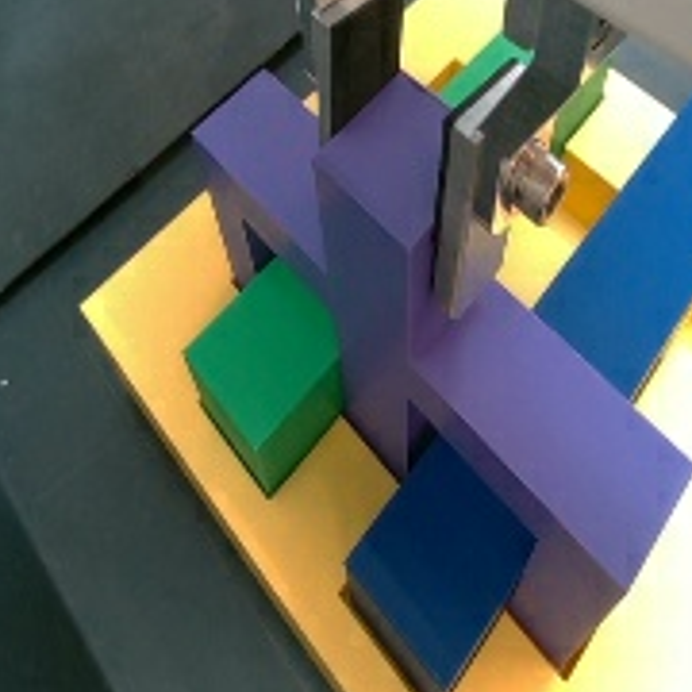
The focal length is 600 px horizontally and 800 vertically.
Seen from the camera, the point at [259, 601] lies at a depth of 24cm.
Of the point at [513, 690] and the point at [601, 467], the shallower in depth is the point at [601, 467].
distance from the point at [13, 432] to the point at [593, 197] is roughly 27cm
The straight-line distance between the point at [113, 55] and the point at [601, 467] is 29cm.
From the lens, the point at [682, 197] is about 21cm away.
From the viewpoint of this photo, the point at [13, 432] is 28cm away.
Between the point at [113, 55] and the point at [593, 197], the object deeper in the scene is the point at [113, 55].
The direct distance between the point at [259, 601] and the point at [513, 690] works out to 11cm.
